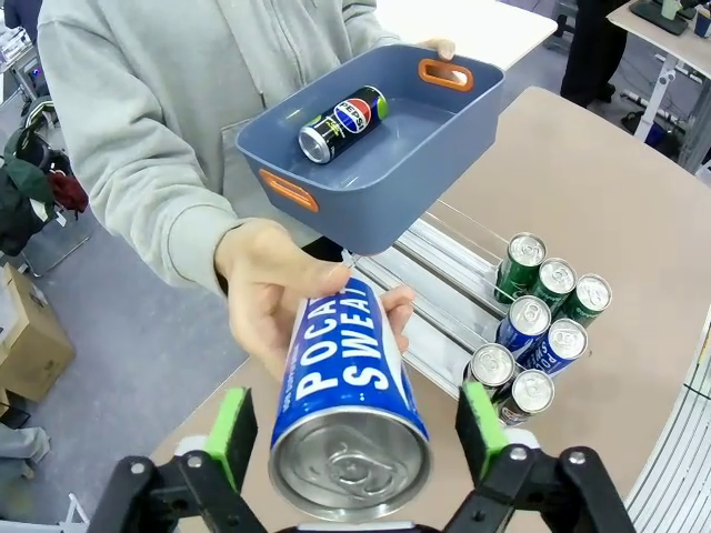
Query: How much distance lies between the spot at pixel (290, 44) and the blue-and-white can seen at (346, 368), point to point?
Result: 477 mm or so.
Query: Please compute the straight-line distance between the spot at pixel (236, 444) and the spot at pixel (603, 379).
Result: Roughly 594 mm in a straight line.
Query: The spot at pixel (603, 379) closer than 1000 mm to the lens?
Result: yes
Query: How far away from the viewer does the blue-and-white can seen at (346, 368) sit?
Result: Somewhere near 139 mm.
Query: Is the spot at pixel (32, 345) in excess of 3000 mm from the lens?
Result: no
Query: Estimate the camera's range to the spot at pixel (118, 294).
Result: The depth is 1780 mm.
